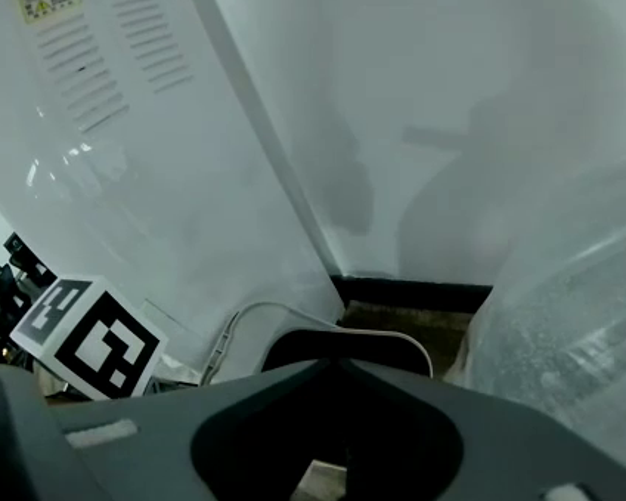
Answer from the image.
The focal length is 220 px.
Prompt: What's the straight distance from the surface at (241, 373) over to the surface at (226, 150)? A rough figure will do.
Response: 11 in

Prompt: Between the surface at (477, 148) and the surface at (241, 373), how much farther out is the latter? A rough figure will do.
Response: 3 in

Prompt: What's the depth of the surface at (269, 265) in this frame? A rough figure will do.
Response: 13 in

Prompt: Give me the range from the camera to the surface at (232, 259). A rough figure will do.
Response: 11 in

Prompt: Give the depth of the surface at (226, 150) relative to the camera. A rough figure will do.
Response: 10 in

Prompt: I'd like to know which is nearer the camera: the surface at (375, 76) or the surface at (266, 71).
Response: The surface at (375, 76)

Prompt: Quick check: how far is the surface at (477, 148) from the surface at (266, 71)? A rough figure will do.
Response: 11 in

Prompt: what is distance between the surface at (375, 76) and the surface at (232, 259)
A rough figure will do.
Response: 11 in

